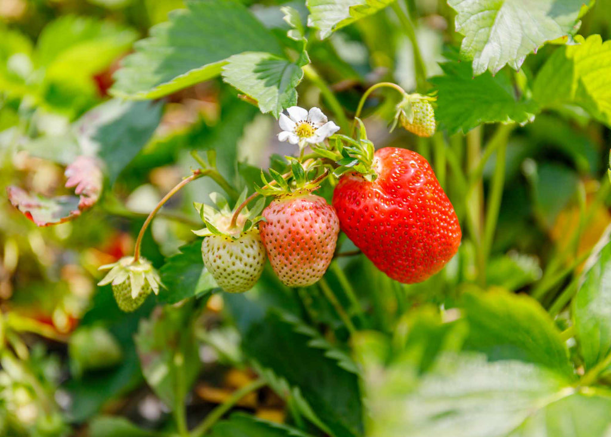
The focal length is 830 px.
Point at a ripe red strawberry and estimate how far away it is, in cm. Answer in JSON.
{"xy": [399, 215], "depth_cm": 26.5}
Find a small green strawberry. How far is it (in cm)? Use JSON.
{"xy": [231, 243], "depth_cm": 26.2}
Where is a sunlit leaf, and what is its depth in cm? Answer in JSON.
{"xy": [478, 99], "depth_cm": 28.9}
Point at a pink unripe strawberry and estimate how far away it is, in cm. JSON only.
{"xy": [299, 236], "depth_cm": 25.6}
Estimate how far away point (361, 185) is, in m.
0.266
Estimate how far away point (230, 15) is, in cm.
33.1
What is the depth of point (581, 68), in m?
0.288
